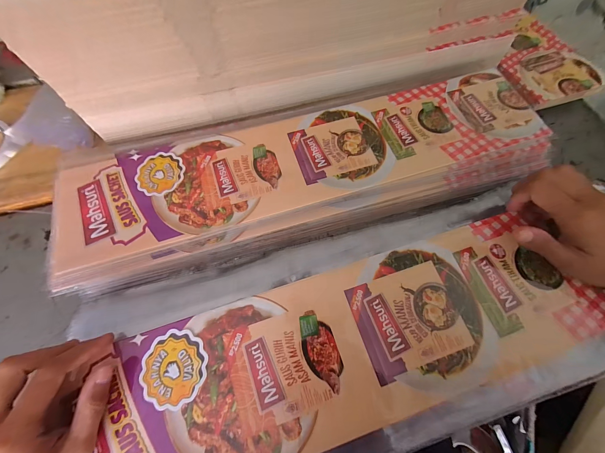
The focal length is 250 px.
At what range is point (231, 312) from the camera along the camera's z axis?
0.721ft

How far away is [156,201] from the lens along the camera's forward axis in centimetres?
27.3

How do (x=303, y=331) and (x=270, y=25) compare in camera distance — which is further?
(x=270, y=25)

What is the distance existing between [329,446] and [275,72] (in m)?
0.37

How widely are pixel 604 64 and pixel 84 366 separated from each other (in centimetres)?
124.4

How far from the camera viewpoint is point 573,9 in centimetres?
75.9

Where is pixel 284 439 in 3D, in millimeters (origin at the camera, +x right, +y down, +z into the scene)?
(-13, 157, 187)

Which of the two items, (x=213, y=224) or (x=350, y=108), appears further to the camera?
(x=350, y=108)

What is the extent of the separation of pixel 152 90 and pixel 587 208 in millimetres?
425

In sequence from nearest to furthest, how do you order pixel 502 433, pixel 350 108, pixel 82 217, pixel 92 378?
pixel 92 378, pixel 82 217, pixel 350 108, pixel 502 433

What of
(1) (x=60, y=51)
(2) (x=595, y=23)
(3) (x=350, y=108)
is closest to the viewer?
(1) (x=60, y=51)

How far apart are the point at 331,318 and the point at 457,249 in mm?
136

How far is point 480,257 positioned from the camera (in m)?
0.24

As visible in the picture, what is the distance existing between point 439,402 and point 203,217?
26.3 cm

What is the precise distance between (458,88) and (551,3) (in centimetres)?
91.5

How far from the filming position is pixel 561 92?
0.36 metres

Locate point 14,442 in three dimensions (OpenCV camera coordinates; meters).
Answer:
(-0.172, 0.129, 0.152)

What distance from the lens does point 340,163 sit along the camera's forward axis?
11.55 inches

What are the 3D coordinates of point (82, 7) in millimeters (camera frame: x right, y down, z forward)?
(-174, -174, 202)

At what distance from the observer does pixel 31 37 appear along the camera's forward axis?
0.21 meters

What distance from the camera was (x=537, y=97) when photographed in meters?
0.36

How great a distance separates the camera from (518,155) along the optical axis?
0.30m

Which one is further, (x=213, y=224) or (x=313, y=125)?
(x=313, y=125)
